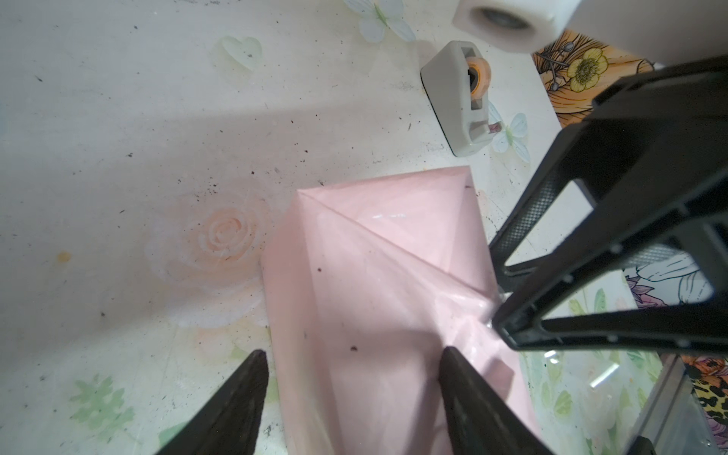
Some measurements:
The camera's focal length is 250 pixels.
**Between point (447, 435) and point (471, 122), what's closest to the camera?**
Point (447, 435)

**Between point (255, 323) and point (235, 112), what's closest to the camera?**
Point (255, 323)

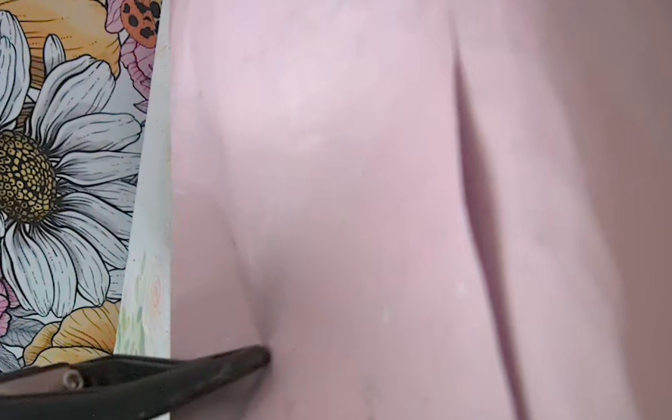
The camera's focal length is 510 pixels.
**Between point (208, 34) and point (103, 236), what's closest to the camera?**
Point (208, 34)

**Between point (63, 88) and point (156, 301), what's closest to the camera?**
Point (156, 301)

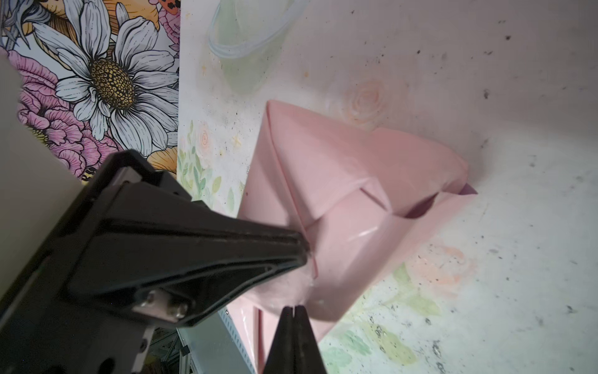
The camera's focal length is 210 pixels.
**Between point (265, 76) and point (91, 224), what's closest to the camera?**
Point (91, 224)

**Between point (369, 22) and point (459, 251), what's closest to the camera?**
Point (459, 251)

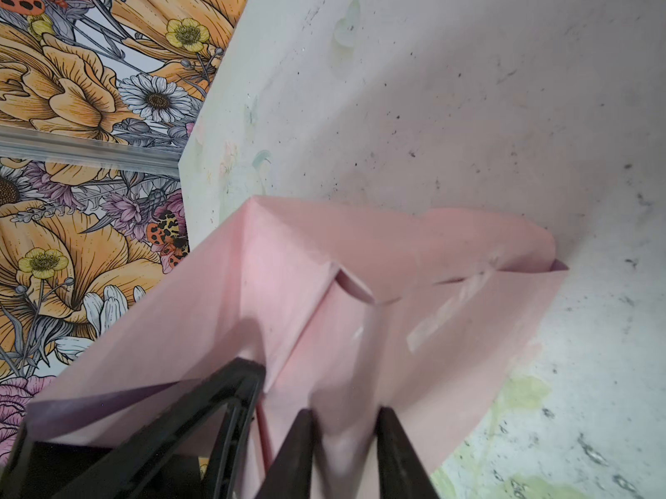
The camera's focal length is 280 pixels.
**Between point (150, 440) and point (182, 186), what's closest to the camera?**
Point (150, 440)

**Between point (597, 353) and point (222, 99), what's closest to the camera?**
Point (597, 353)

